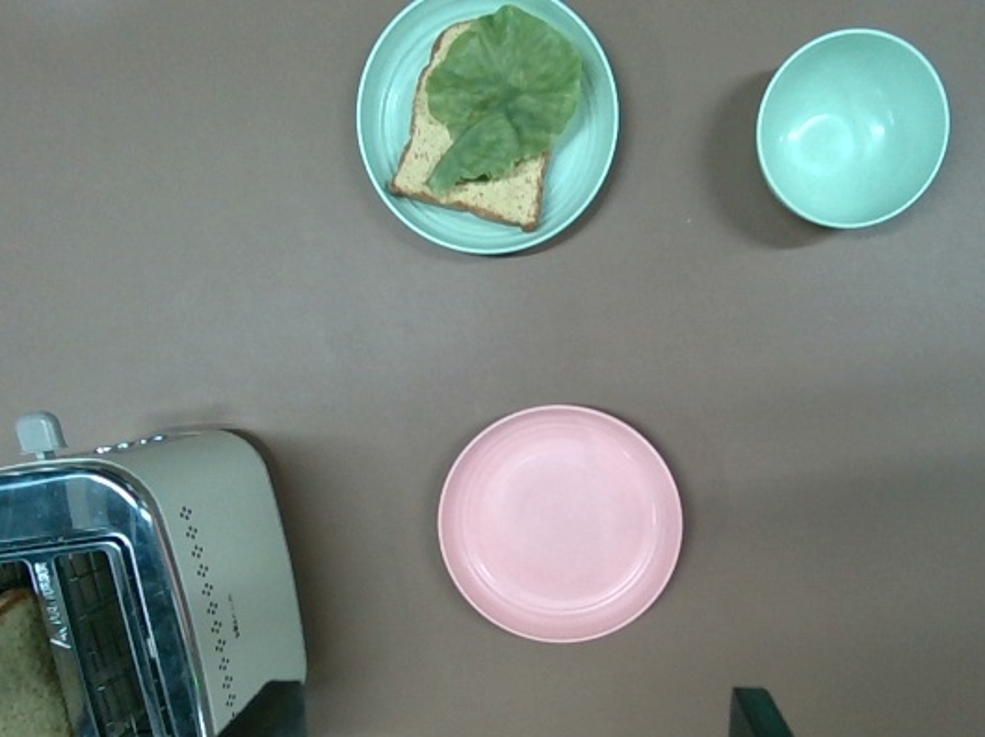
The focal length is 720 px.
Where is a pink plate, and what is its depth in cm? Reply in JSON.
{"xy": [562, 518], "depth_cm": 60.8}
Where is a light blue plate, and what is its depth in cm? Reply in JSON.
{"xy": [582, 158], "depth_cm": 55.5}
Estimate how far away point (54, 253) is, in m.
0.588
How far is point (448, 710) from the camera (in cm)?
63.7
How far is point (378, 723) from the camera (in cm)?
64.1
